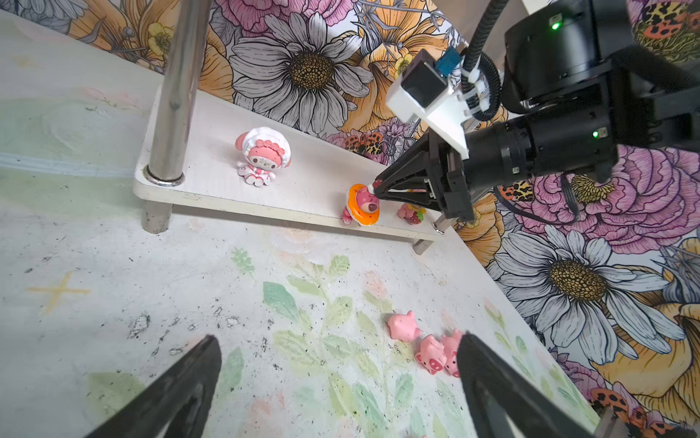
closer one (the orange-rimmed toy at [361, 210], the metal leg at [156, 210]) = The metal leg.
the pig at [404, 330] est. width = 39 mm.
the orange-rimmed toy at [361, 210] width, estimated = 42 mm.
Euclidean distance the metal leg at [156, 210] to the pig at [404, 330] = 310 mm.
